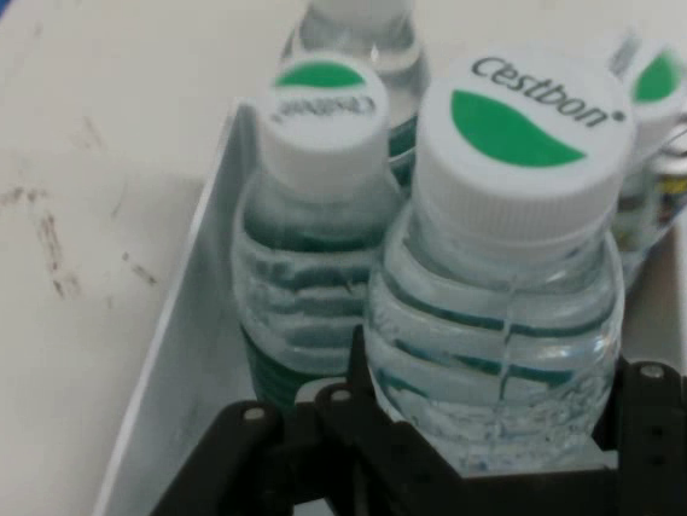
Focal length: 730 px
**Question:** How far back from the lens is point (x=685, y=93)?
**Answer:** 18.2 cm

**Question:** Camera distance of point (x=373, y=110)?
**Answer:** 17.1 cm

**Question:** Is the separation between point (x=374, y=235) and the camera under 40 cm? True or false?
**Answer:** true

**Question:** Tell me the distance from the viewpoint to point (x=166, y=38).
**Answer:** 44.9 cm

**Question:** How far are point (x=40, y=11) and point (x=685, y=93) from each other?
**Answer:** 40.2 cm

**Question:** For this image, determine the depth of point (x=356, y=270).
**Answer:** 19.6 cm

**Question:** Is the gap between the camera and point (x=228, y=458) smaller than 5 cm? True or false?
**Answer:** false

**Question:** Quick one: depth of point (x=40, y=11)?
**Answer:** 45.8 cm

